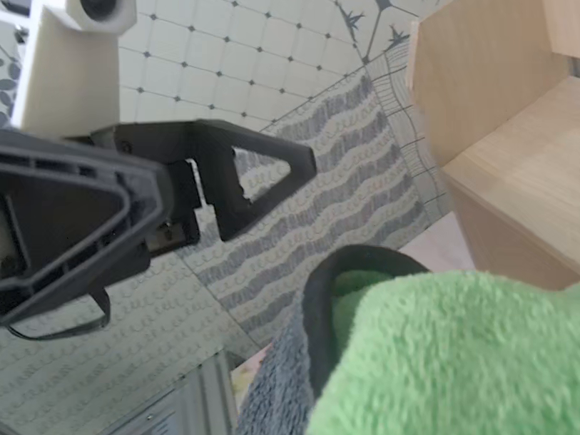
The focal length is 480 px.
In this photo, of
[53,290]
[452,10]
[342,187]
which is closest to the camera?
[53,290]

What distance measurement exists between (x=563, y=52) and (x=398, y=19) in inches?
12.98

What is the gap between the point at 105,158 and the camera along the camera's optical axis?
0.176m

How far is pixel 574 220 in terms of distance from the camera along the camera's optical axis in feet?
0.943

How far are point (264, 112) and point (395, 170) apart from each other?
0.227 m

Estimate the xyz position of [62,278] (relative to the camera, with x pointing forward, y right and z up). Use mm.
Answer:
(187, -75, -20)

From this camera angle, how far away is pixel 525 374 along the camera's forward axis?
54mm

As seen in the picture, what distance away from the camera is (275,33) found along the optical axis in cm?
64.6

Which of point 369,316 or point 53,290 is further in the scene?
point 53,290

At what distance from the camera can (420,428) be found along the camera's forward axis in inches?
2.09

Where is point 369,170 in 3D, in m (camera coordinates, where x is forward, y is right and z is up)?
(0.755, 0.132, 0.070)

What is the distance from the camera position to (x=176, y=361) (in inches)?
32.22

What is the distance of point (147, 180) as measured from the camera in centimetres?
17.2

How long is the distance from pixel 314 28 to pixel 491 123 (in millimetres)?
327

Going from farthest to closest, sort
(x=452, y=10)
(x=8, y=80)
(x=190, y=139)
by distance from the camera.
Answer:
(x=8, y=80)
(x=452, y=10)
(x=190, y=139)

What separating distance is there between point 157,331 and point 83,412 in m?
0.163

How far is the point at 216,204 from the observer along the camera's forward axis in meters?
0.265

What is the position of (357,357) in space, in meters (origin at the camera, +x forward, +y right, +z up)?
(0.063, 0.009, -0.017)

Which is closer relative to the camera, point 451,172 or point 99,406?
point 451,172

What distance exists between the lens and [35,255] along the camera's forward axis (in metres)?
0.198

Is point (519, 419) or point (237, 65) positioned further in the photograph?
point (237, 65)

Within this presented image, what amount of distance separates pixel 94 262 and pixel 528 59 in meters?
0.373

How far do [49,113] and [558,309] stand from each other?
9.08 inches
